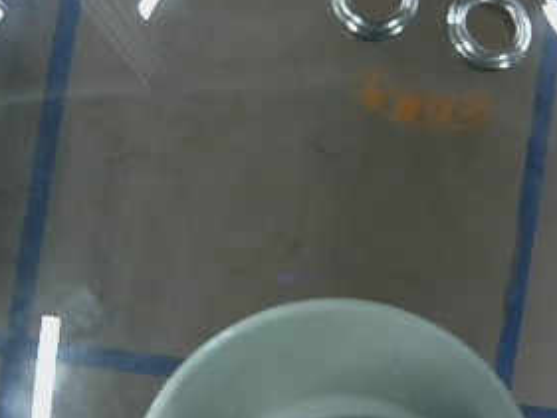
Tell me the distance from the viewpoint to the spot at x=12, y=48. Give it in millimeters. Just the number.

193

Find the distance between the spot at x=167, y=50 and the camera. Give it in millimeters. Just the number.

199

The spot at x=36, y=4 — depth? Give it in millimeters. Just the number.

191

